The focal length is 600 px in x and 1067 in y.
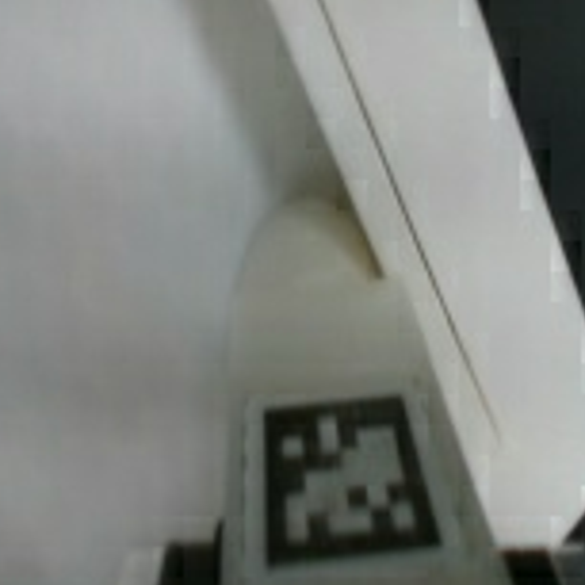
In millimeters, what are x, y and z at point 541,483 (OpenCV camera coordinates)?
(50, 21, 120)

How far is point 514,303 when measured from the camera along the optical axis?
0.112m

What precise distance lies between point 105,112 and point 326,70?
0.171ft

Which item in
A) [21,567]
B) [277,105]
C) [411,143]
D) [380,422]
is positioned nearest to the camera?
[380,422]

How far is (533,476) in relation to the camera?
4.70 inches

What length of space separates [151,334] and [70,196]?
0.024 m

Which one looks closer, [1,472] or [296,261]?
[296,261]

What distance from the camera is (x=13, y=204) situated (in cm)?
13.0

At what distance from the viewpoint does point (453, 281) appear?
11.0cm

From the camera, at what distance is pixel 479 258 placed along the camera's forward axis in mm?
109

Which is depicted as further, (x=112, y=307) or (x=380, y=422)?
(x=112, y=307)

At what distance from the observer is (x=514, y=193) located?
107mm

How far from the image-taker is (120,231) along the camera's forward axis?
13.3 centimetres

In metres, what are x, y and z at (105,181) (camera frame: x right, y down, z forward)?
(-0.040, -0.013, 0.130)

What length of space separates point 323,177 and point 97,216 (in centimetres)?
4.9

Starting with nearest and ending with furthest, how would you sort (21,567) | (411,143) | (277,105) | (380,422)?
(380,422)
(411,143)
(277,105)
(21,567)

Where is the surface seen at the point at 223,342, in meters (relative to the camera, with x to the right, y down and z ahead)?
(-0.016, 0.006, 0.139)

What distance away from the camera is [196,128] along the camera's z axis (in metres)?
0.129

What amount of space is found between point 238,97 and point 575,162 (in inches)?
3.06

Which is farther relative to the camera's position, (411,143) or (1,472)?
(1,472)

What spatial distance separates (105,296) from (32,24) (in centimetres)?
3.5

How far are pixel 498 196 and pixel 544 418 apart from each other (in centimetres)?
2.8

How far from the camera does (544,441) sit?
0.118 m
